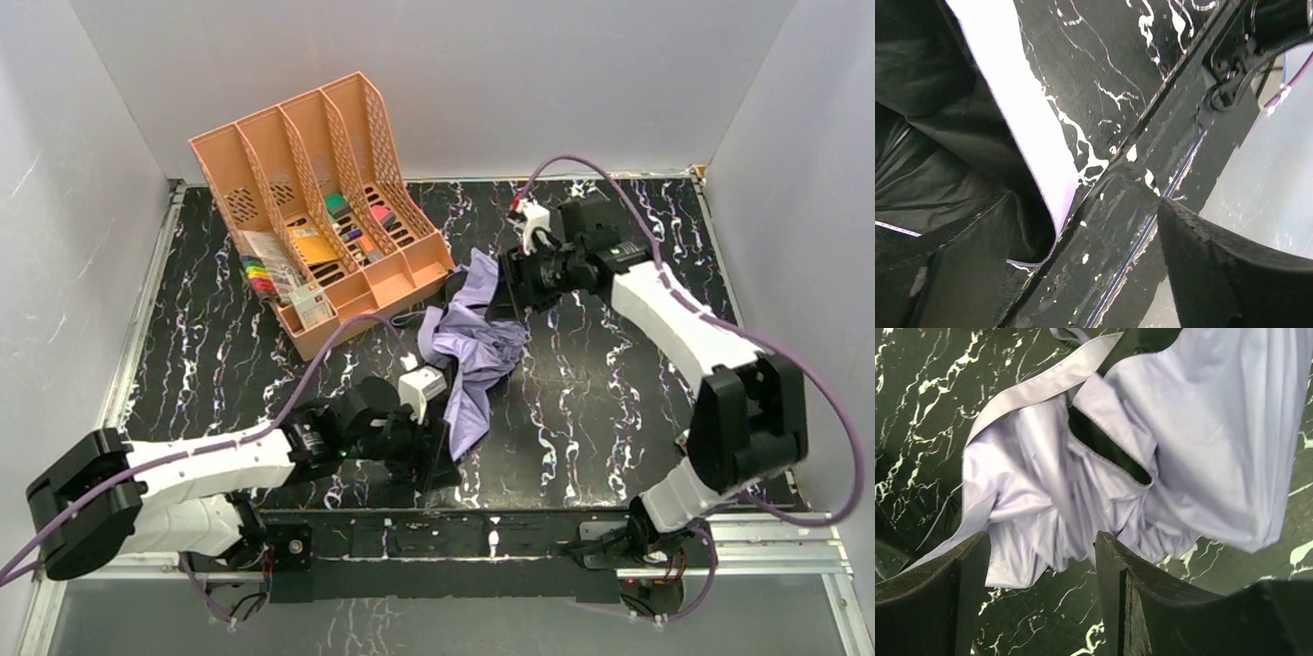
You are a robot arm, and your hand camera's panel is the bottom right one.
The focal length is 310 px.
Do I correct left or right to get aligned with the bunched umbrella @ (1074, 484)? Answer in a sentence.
In this image, the bunched umbrella @ (1074, 484) sits on the gripper's right.
